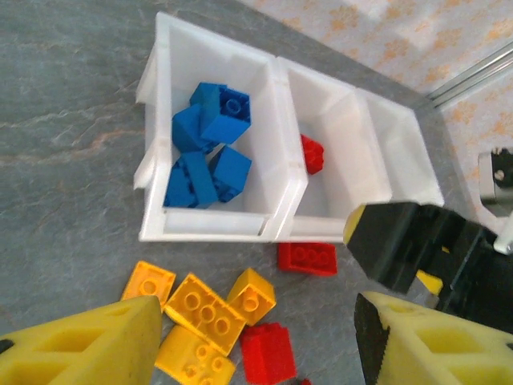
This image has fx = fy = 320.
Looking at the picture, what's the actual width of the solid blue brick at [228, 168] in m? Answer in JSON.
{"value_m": 0.039}

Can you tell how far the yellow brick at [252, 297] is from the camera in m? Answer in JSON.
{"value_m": 0.272}

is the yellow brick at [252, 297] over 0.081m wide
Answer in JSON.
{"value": false}

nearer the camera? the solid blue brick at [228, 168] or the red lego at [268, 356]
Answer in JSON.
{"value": "red lego"}

